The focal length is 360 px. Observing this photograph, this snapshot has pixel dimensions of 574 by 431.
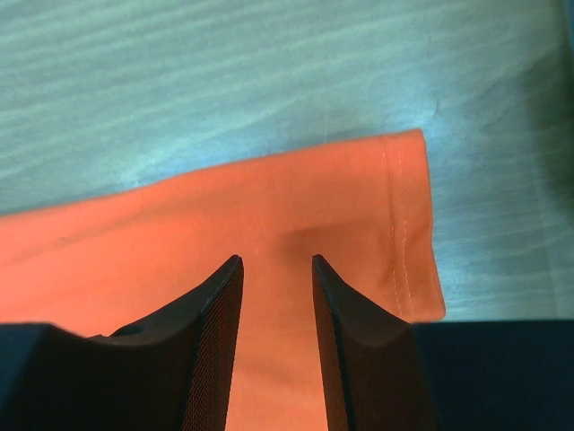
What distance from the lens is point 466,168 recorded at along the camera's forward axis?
0.161m

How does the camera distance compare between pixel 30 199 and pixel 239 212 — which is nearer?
pixel 239 212

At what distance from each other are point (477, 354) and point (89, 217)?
0.210 m

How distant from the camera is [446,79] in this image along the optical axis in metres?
0.155

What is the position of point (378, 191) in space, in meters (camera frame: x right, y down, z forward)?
(0.043, -0.012, 0.167)

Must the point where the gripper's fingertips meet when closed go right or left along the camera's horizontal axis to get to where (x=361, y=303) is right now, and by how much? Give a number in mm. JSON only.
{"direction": "right", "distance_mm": 25}

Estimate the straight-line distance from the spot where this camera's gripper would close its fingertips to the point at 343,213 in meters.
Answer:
0.045

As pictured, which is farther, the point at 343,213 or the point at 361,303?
the point at 343,213

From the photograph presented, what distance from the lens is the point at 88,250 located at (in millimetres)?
201

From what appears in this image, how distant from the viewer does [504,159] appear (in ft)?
0.516

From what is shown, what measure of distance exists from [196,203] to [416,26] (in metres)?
0.132

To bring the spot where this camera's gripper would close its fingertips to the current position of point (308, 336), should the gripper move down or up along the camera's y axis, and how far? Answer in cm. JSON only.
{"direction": "down", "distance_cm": 4.3}

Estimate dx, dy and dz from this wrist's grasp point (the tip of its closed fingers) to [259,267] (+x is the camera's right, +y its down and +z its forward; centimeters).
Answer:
(-1.0, 0.6, 3.7)

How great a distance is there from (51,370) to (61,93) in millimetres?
197

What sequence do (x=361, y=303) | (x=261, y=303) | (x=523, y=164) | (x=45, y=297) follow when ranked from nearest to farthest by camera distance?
(x=361, y=303), (x=523, y=164), (x=261, y=303), (x=45, y=297)

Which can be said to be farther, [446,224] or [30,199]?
[30,199]

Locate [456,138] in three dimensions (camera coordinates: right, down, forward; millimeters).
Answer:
(76, -36, 159)

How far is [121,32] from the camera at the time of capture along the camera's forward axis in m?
0.176

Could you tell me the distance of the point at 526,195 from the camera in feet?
0.519

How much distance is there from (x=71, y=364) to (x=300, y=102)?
14.9cm

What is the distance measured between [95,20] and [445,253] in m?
0.209

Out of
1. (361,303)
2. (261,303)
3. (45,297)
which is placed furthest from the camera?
(45,297)

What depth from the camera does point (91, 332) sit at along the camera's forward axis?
0.690ft

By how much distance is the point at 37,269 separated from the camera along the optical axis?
209mm

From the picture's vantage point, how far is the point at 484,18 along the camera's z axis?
14.9 centimetres

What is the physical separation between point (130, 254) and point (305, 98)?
0.415ft

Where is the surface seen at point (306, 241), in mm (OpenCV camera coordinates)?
(9, 12, 179)
